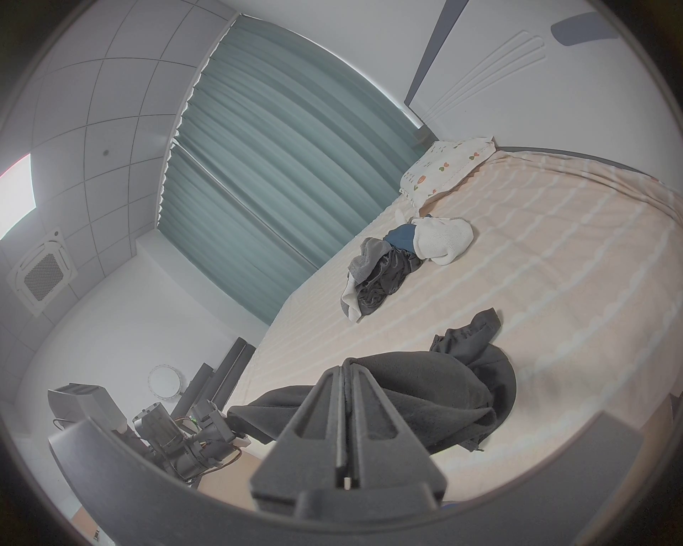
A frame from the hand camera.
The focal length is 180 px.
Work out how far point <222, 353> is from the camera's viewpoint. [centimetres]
250.1 centimetres
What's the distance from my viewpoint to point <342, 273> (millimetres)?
1063 millimetres
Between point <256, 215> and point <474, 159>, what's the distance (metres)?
2.031 metres
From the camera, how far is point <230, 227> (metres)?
2.080 metres
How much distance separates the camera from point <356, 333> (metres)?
0.526 metres
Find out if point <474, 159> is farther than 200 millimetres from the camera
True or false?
true
